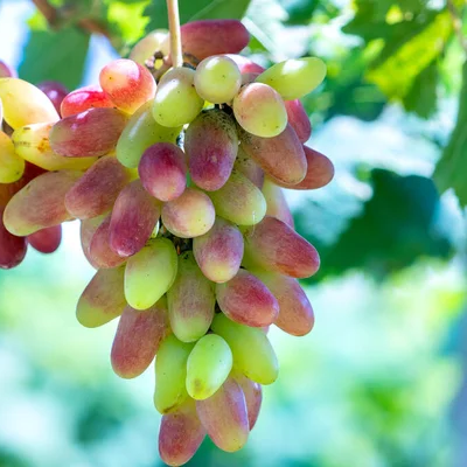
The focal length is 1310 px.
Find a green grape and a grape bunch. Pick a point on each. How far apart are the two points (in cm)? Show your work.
Green grape: pixel (171, 374), depth ≈ 53.9 cm
Grape bunch: pixel (186, 220), depth ≈ 52.1 cm
Offset in the image plane ≈ 6.3 cm
Depth offset = 53.9 - 52.1 = 1.8 cm
Total distance = √(offset in the image plane² + depth offset²) = √(6.3² + 1.8²) = 6.6 cm
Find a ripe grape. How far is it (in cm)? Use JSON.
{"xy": [190, 300], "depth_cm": 53.4}
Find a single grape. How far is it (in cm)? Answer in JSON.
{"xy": [150, 273], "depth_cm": 52.7}
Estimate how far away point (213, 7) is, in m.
0.733
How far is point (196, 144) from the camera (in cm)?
53.1
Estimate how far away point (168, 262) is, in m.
0.535
